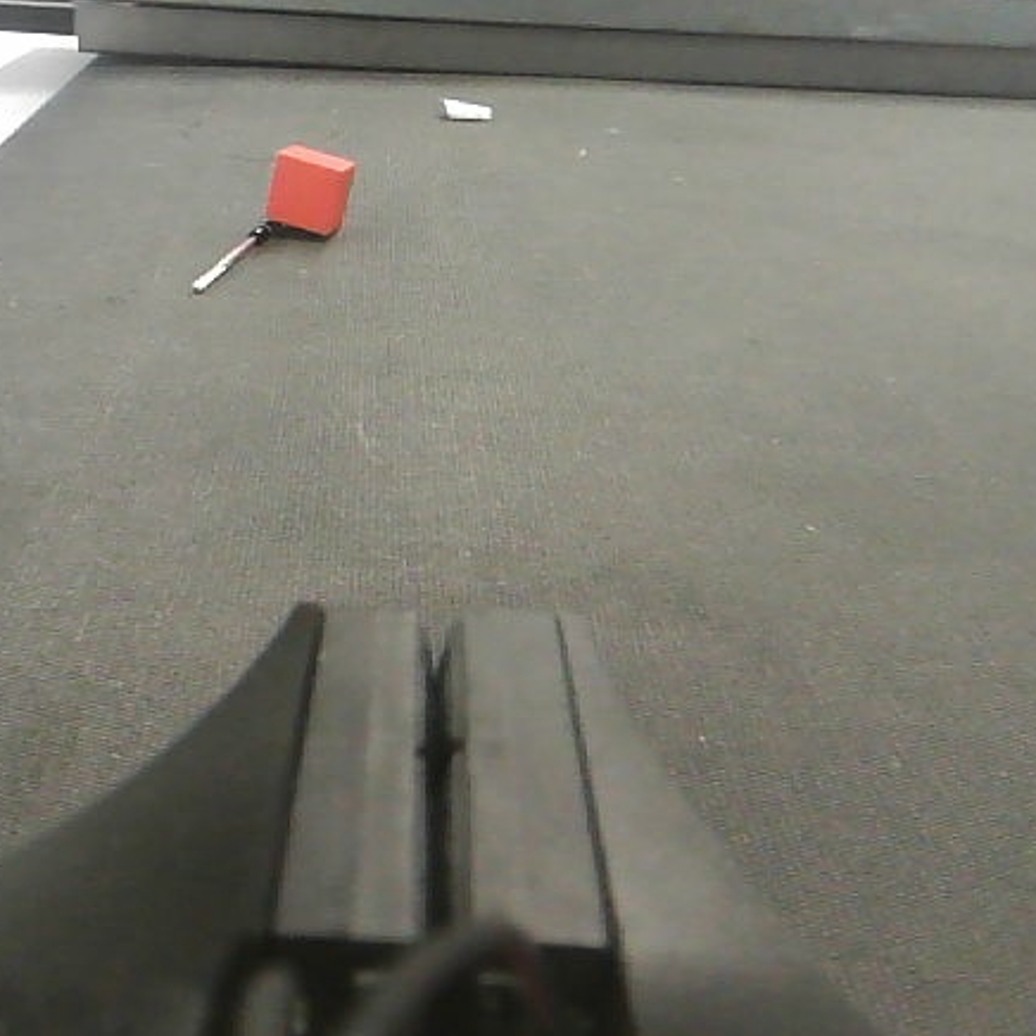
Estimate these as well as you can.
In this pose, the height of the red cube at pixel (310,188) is 4.3 centimetres.
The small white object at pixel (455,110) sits 87.5 centimetres from the camera.
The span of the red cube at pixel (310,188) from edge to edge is 4.1 centimetres.
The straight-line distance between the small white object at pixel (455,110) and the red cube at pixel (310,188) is 29.9 centimetres.
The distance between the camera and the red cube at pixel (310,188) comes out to 61.3 centimetres.
